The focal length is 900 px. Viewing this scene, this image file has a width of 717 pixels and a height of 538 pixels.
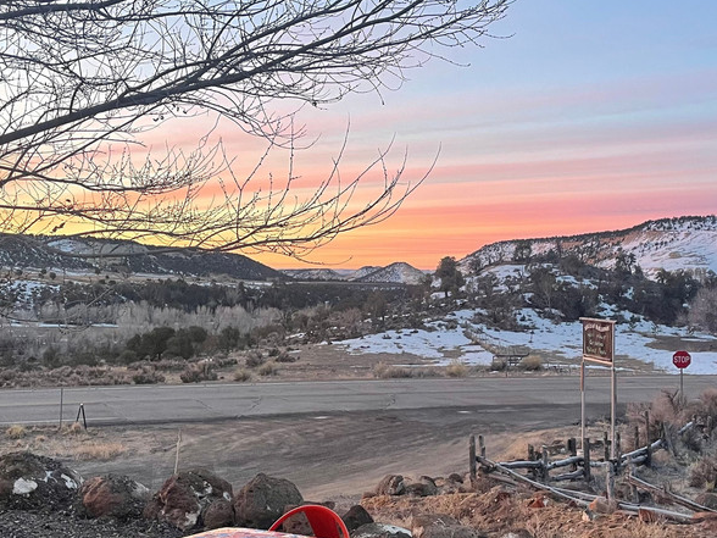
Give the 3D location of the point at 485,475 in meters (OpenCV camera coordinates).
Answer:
(2.14, 3.46, 14.87)

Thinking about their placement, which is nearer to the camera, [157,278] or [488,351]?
[157,278]

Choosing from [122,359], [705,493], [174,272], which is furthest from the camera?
[122,359]

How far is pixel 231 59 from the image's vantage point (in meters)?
4.06

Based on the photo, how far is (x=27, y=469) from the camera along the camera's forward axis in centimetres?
849

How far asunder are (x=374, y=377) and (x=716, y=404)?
47.0 ft

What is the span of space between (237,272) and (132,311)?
47.9 m

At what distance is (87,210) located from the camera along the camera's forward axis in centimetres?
412

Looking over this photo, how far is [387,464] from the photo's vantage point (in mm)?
16926

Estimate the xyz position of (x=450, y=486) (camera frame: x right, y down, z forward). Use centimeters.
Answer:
(146, 344, 1405)

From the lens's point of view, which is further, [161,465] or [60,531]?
[161,465]

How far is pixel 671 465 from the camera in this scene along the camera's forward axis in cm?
1780

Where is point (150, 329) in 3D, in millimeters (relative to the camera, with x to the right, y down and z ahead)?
(-9306, 2771, 41114)

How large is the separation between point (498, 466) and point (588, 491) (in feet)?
5.08

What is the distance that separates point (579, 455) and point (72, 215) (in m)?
14.6

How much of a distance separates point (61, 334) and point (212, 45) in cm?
3995

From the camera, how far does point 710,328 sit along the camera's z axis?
55.6 metres

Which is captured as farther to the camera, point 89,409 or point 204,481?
point 89,409

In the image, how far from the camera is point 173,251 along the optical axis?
409 cm

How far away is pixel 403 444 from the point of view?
19011mm

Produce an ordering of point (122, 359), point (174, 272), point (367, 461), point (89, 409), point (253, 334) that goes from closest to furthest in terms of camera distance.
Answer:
point (174, 272) < point (367, 461) < point (89, 409) < point (122, 359) < point (253, 334)

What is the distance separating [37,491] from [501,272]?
6443 cm

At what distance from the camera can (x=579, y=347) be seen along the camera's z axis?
48226mm
